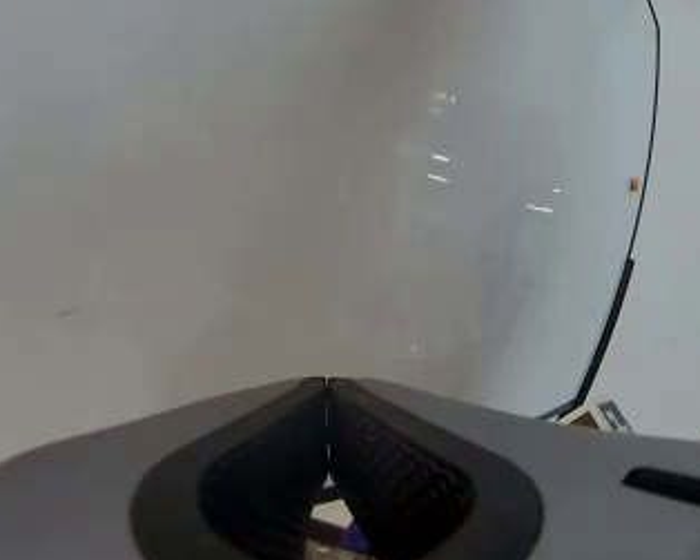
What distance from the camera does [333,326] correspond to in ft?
0.69

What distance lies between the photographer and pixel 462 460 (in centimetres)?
6.8

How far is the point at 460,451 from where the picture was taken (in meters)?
0.07

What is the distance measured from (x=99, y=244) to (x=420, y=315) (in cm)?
21.1

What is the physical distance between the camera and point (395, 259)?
222 millimetres

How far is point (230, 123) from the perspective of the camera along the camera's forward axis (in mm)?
138

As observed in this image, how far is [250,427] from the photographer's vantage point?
0.264ft

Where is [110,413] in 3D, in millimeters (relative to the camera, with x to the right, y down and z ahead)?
(-123, 75, 153)

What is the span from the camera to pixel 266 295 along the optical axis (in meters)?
0.18

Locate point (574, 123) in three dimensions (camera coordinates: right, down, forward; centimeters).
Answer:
(25.8, -16.7, 31.4)

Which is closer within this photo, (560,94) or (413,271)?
(413,271)

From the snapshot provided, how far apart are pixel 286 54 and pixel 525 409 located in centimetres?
54.0

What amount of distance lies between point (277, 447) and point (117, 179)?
0.400ft

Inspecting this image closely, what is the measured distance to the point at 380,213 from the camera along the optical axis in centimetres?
20.2

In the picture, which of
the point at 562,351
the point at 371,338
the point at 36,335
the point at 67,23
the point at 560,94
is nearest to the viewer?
the point at 67,23

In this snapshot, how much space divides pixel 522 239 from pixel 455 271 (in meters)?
0.10

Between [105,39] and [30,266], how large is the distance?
0.339 feet

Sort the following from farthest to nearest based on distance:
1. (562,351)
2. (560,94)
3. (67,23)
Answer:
1. (562,351)
2. (560,94)
3. (67,23)

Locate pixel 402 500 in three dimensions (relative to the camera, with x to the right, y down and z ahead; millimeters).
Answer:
(14, 58, 83)

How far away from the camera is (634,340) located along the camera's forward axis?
0.61 m

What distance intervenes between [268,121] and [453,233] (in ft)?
0.52

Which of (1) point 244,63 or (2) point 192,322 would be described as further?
(2) point 192,322

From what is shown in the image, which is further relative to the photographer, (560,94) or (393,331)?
(560,94)
